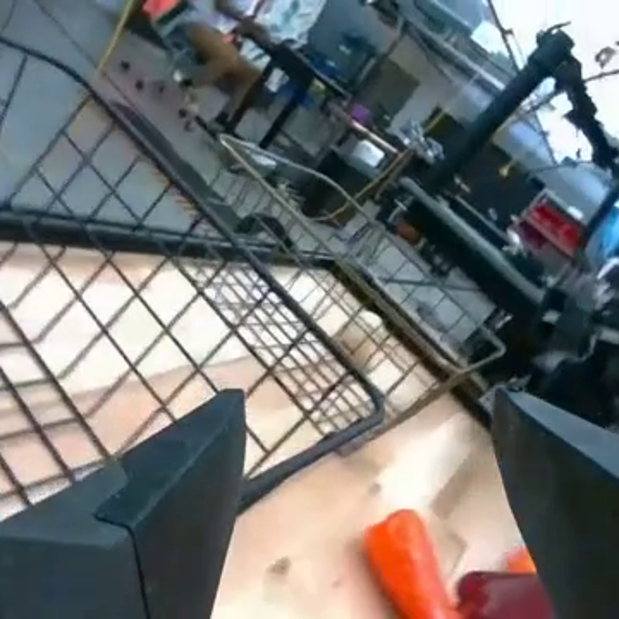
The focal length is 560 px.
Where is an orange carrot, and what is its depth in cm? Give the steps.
Location: (394, 540)
Edge pixels: (380, 581), (436, 560)
Apparent size = sqrt((436 - 380)^2 + (581 - 560)^2) = 60 px
Physical size ≈ 3.7 cm
Distance = focal length * physical size / apparent size = 560 * 3.7 / 60 = 34.5 cm
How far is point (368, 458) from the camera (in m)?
0.469
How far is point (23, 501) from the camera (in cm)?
24.2
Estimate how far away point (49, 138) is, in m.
2.671
